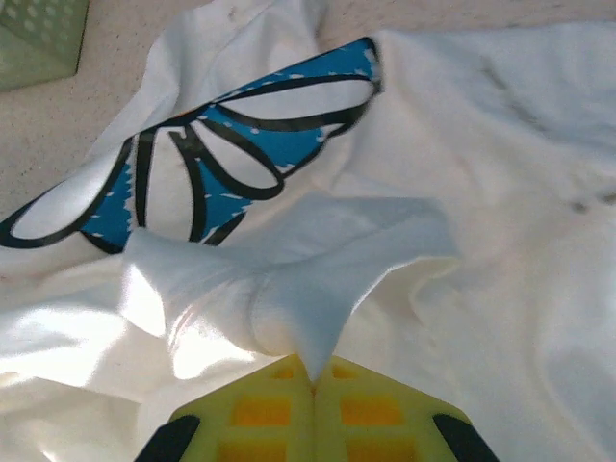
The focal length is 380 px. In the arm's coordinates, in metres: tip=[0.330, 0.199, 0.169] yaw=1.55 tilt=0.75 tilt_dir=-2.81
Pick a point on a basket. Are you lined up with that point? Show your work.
Basket: pixel (38, 38)
Spot straight below the gripper: (390, 343)
Offset right in the image ~ -0.300 m
Offset up in the image ~ 0.274 m
Image right, in the arm's axes = (cos(yaw), sin(yaw)) = (cos(1.55), sin(1.55)) = (0.021, 1.000)
Image up, in the arm's axes = (-sin(yaw), cos(yaw)) = (-1.000, 0.021)
Move = offset right * image right + offset up * image up = -0.300 * (0.021, 1.000) + 0.274 * (-1.000, 0.021) = (-0.280, -0.294) m
Goal = tip + move = (0.330, 0.199) + (-0.280, -0.294) = (0.050, -0.095) m
Length of the move = sqrt((-0.280)**2 + (-0.294)**2) = 0.406 m
Lined up (within 0.02 m)? 0.406 >= 0.02, so no
